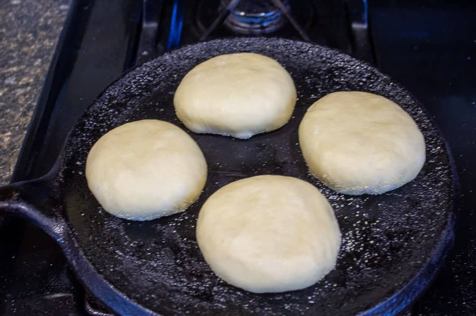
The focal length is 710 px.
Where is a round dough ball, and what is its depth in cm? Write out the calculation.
Location: (268, 233)
Opposite edges: (197, 226), (340, 240)
Span in the image = sqrt((340 - 197)**2 + (240 - 226)**2) = 144 px
True span ~ 8.8 cm
Depth = focal length * true span / span in the image = 710 * 8.8 / 144 = 43.4 cm
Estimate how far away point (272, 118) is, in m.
0.51
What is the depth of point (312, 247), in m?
0.43
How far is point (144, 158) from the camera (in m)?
0.47
